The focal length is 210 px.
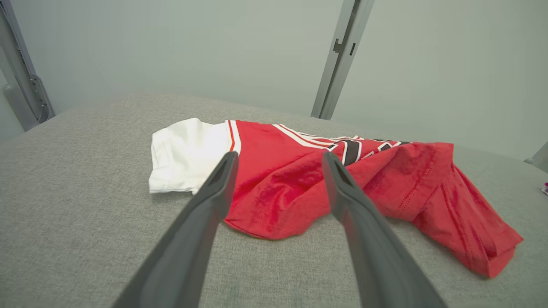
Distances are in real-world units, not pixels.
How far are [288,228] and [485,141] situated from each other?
104.2 cm

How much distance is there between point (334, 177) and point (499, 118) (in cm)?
106.6

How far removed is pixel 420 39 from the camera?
61.2 cm

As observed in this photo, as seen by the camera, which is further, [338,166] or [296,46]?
[296,46]

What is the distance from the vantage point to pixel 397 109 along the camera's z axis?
73.6 cm

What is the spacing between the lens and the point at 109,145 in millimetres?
262

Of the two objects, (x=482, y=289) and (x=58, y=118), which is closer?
(x=482, y=289)

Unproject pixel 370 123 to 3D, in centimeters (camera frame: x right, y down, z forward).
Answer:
(35.6, -8.7, 76.6)

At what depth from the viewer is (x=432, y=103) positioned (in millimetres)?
723

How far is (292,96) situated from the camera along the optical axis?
28.22 inches

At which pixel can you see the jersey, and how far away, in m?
(299,183), 0.220 m

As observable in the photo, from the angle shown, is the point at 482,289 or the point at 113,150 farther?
the point at 113,150

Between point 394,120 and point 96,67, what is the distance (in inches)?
41.43

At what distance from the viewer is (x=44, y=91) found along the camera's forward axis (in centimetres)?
68.8

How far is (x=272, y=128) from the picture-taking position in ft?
1.08

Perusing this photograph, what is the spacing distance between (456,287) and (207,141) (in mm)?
310

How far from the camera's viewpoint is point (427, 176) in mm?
217

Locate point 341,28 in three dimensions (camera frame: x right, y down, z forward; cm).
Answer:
(19.7, -34.9, 60.3)
